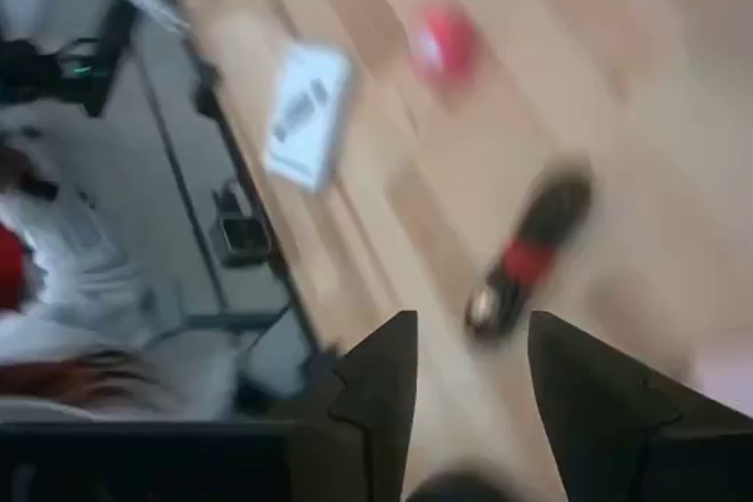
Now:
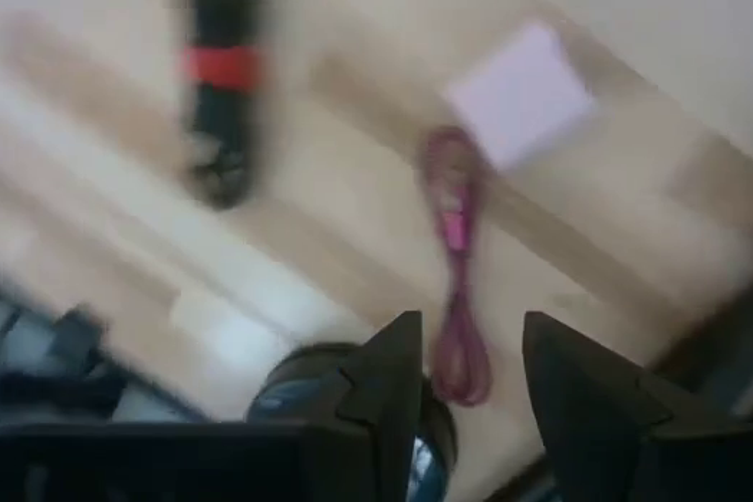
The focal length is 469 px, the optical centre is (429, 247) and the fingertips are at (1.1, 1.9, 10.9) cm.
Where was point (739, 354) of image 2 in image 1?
out of view
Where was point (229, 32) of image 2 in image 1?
[544, 239]
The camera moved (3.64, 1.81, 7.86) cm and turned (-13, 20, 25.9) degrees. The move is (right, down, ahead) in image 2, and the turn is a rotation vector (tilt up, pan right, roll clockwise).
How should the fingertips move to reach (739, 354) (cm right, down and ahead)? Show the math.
Match in image 1: out of view, so can't triangulate
Depth: about 19.9 cm
Right of the camera: about 13.3 cm
Down from the camera: about 4.6 cm
Offset = (right, down, depth) - fingertips = (13.3, 4.6, 19.9) - (1.1, 1.9, 10.9) = (12.2, 2.7, 9.0) cm
Would closing now pinch that exact spot? no
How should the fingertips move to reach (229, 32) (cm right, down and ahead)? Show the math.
Match in image 1: (544, 239)
Lens distortion: small
With the camera's turn undone = (544, 239) rotated by (13, -20, -25.9) degrees = (344, 120)
Parallax in x = 344 - 229 = 115 px
Pixels from centre = 344 - 429 = -85 px
Depth = (focal length * move right - pixels from centre * move ahead) / parallax = (469 * 3.64 - (-85) * 7.86) / 115 = (1707.16 - (-668.1)) / 115 = 2375.26 / 115 = 20.7 cm
Right of the camera: about -9.0 cm
Down from the camera: about -9.6 cm
Offset = (right, down, depth) - fingertips = (-9.0, -9.6, 20.7) - (1.1, 1.9, 10.9) = (-10.1, -11.5, 9.8) cm
Would closing now pinch that exact spot? no
